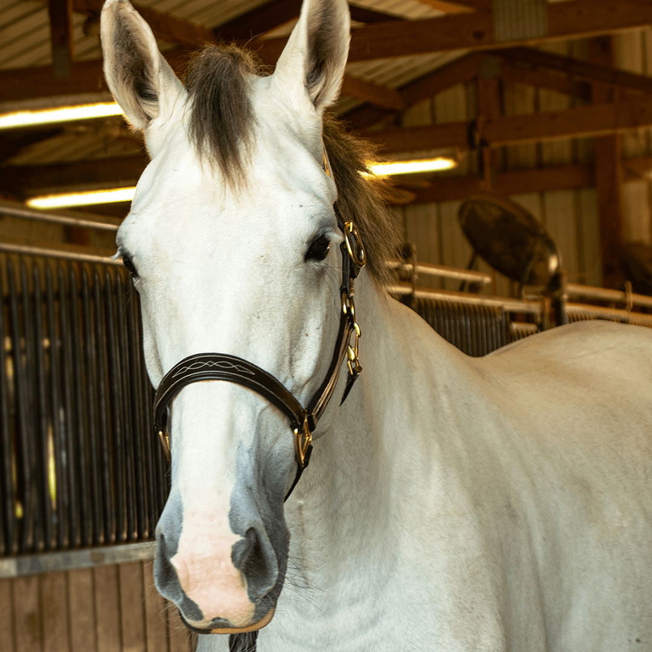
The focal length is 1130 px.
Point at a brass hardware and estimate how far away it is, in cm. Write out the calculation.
Location: (302, 441)
Endpoints: (300, 466), (306, 413)
Apparent span = √((306 - 300)² + (466 - 413)²) = 53 px
True span ≈ 5.9 cm
Distance = focal length · true span / apparent span = 1130 · 5.9 / 53 = 125.8 cm
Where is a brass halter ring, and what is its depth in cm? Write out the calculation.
Location: (355, 245)
Endpoints: (347, 221), (361, 268)
Apparent span = √((361 - 347)² + (268 - 221)²) = 49 px
True span ≈ 5.9 cm
Distance = focal length · true span / apparent span = 1130 · 5.9 / 49 = 136.1 cm
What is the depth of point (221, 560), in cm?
113.9
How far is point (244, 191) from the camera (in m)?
1.253
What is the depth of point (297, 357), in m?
1.258
